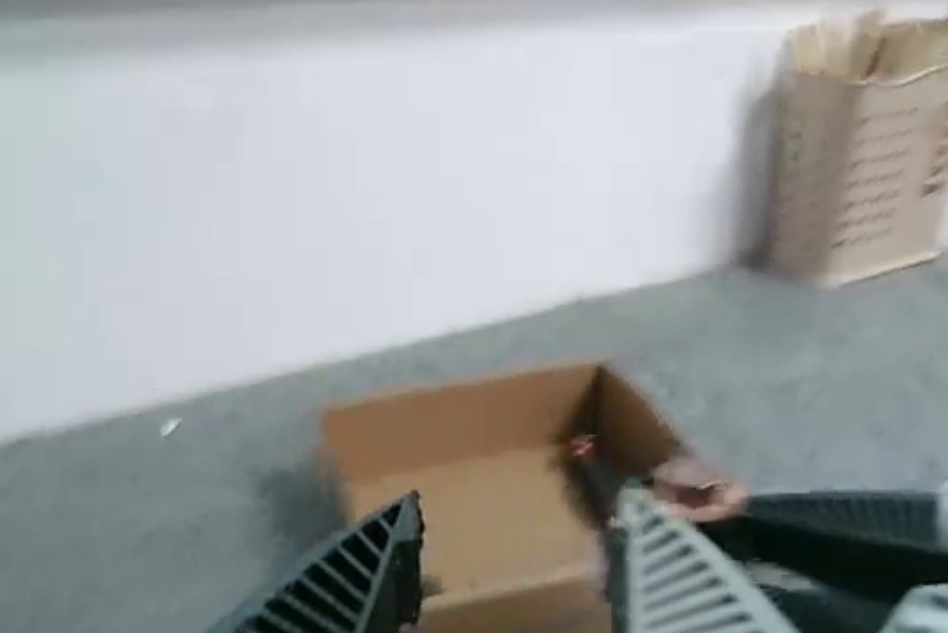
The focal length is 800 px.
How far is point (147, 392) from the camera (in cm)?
49.8
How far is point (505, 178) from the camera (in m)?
0.548
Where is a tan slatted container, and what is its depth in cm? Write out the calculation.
Position in the image: (867, 144)
Edge pixels: (822, 284), (888, 15)
Size in the image = √((888 − 822)² + (284 − 15)²) = 277 px
Physical size ≈ 20.3 cm
Distance = focal length × physical size ÷ size in the image = 800 × 20.3 ÷ 277 = 58.6 cm
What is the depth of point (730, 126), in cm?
62.0
